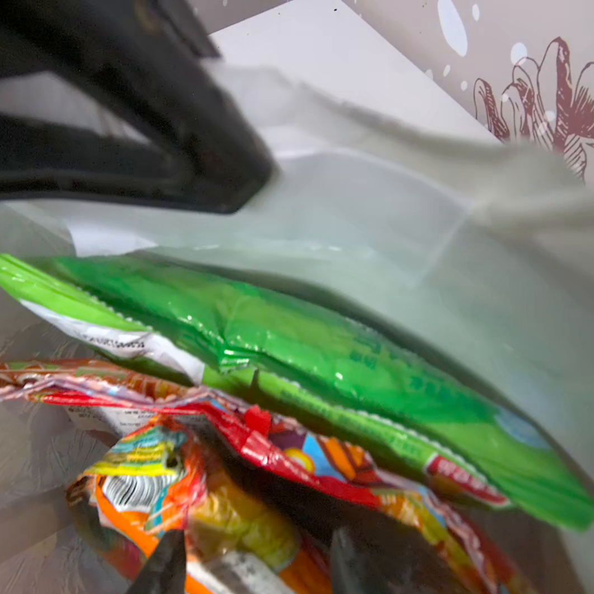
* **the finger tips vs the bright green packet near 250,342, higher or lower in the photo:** Lower
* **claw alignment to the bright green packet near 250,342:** Left: 0.3 centimetres and up: 3.9 centimetres
